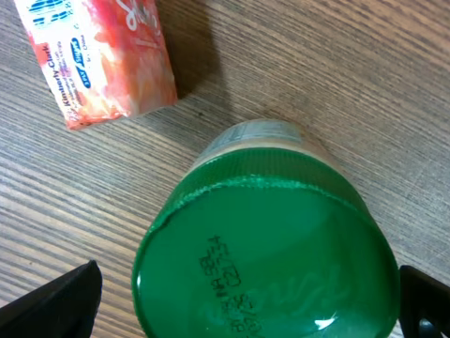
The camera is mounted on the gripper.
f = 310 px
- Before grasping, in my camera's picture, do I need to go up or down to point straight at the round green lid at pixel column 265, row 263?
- Direction: up.
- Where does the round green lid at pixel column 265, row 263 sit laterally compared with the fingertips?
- My estimate is 0.5cm to the right.
